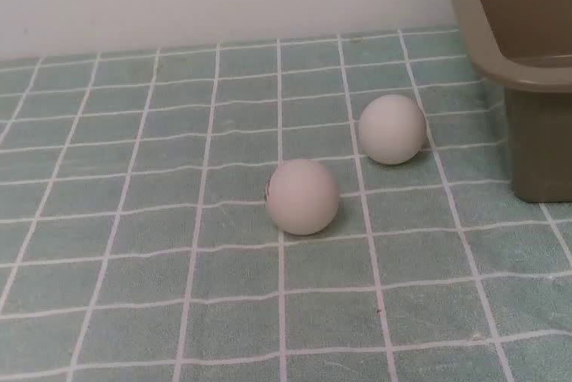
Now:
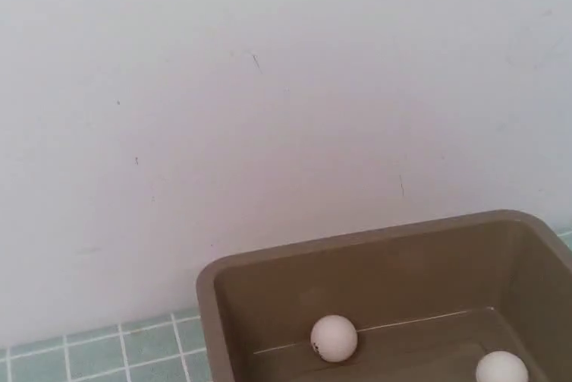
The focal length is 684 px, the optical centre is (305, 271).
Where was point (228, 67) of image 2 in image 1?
out of view
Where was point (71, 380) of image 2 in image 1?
[281, 72]
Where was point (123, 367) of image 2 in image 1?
[339, 66]
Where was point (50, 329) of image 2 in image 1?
[264, 27]
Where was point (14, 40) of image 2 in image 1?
out of view
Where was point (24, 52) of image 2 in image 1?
out of view
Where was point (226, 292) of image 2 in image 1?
out of view
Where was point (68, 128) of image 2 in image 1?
out of view
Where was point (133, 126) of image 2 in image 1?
out of view
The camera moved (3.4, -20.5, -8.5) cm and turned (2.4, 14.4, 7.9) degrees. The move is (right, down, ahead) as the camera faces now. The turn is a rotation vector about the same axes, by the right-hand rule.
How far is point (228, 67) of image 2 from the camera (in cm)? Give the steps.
Same point in image 1: out of view, so can't triangulate
Depth by eye ≈ 49.0 cm
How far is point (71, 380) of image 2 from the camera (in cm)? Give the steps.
Same point in image 1: (281, 72)
Lens distortion: small
With the camera's turn undone = (281, 72) rotated by (-2.4, -14.4, -7.9) degrees = (79, 112)
Parallax in y = 112 − 380 = -268 px
Pixels from centre = 112 − 271 = -159 px
Depth = (focal length × move down − pixels from centre × move ahead) ÷ parallax = (684 × (-20.5) − (-159) × (-8.5)) ÷ (-268) = (-14022 − 1351.5) ÷ (-268) = -15373.5 ÷ (-268) = 57.4 cm
